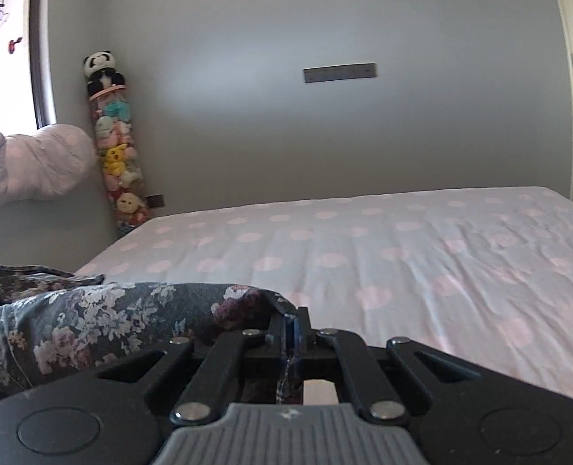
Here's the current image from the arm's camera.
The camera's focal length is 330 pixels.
Input: From this vantage point, how far off is the bed at x=385, y=257?
Output: 2.5 ft
Input: Does the spot at x=491, y=276 or the spot at x=303, y=158 sit farther from the camera?
Output: The spot at x=303, y=158
Input: In terms of depth, which comes first from the camera: the spot at x=137, y=175 or the spot at x=421, y=435?
Output: The spot at x=421, y=435
